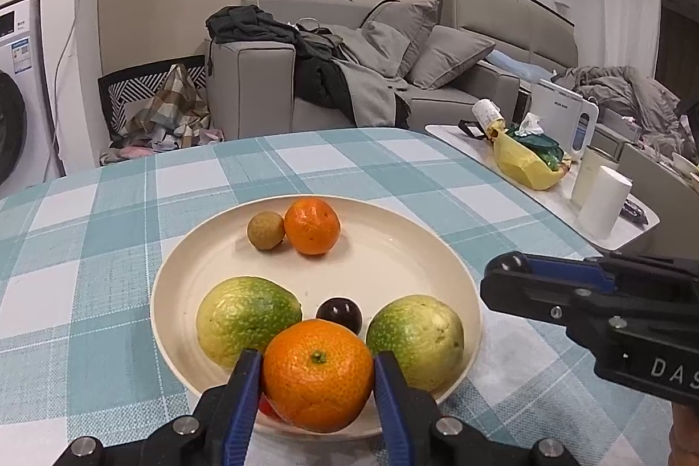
- Edge to edge, how wide is the small brown fruit? Measure in millimeters.
- Something like 26 mm.
- Is it the small brown fruit or the yellow bag that's closer to the camera?
- The small brown fruit is the nearer one.
